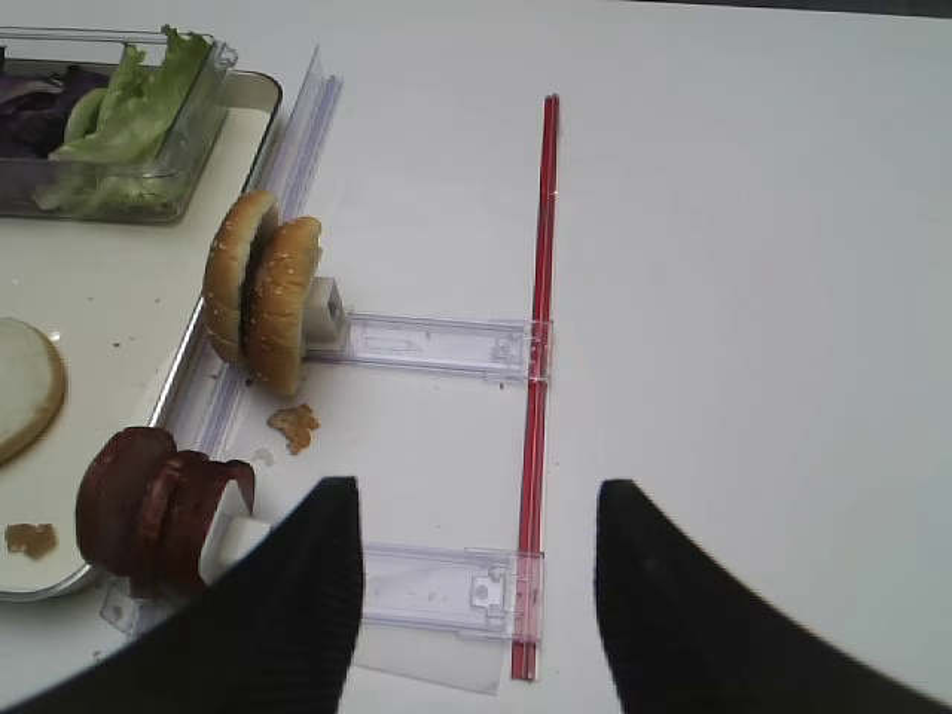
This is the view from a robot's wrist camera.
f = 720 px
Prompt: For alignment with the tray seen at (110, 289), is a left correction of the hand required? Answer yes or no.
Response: yes

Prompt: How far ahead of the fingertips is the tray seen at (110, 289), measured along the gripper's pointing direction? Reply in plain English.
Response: Depth-wise, along the approach, the tray seen at (110, 289) lies in front of the fingers by 11.8 in.

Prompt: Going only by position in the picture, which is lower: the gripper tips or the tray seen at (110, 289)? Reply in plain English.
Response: In the picture, the gripper tips appear lower than the tray seen at (110, 289).

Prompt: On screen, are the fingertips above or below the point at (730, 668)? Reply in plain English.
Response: The fingertips appear above the point at (730, 668) in the image.

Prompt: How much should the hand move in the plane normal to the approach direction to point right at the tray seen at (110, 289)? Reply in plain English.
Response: To center the tray seen at (110, 289) on the tool axis, the gripper moves 8.3 in left and 2.5 in down.

